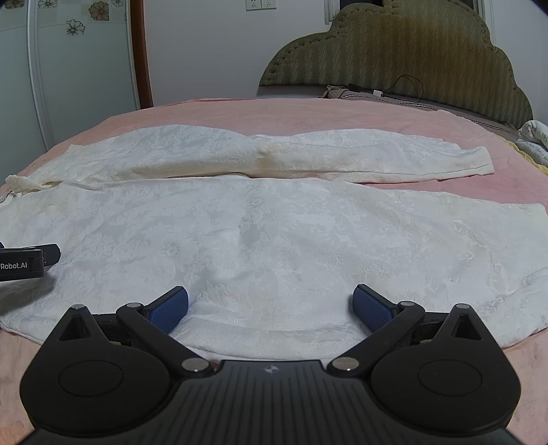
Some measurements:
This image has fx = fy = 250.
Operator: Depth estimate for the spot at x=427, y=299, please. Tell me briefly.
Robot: Roughly 0.138 m from the viewpoint.
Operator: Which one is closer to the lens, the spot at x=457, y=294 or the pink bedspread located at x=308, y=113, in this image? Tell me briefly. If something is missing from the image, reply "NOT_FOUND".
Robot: The nearer one is the spot at x=457, y=294.
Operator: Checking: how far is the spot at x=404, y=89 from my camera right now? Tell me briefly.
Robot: Close to 1.229 m.
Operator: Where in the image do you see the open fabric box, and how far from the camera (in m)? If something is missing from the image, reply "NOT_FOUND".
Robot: NOT_FOUND
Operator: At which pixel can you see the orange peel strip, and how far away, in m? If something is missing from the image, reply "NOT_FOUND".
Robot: NOT_FOUND
